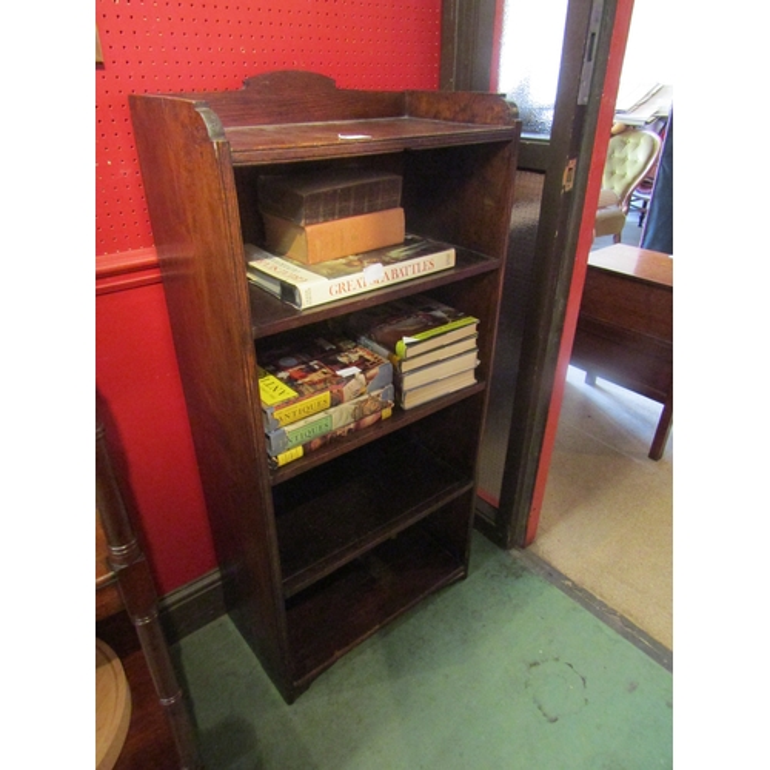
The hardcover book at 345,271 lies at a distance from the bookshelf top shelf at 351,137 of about 0.7 ft.
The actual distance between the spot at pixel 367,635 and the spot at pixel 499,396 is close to 2.2 ft.
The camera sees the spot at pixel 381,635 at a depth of 5.7 ft.
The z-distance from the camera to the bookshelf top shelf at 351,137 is 3.8 ft.
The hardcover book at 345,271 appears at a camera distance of 4.1 ft.
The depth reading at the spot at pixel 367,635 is 5.5 ft.
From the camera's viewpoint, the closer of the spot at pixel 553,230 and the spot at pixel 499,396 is the spot at pixel 553,230.
